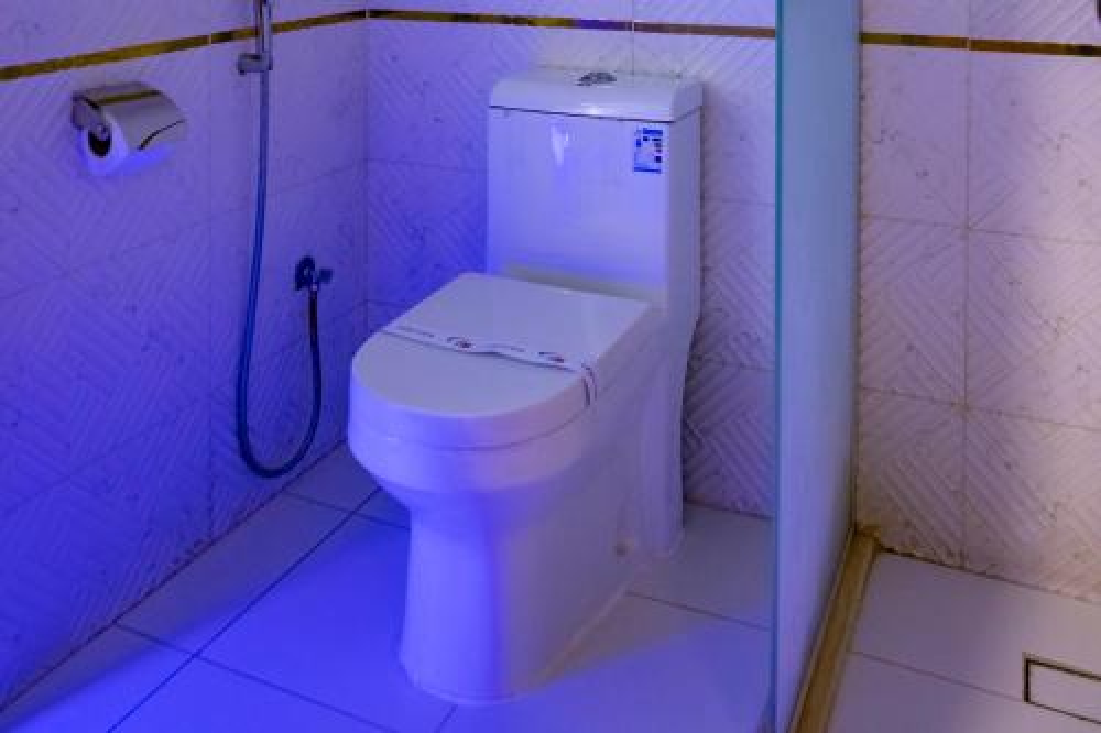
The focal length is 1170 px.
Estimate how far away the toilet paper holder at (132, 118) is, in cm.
167.4
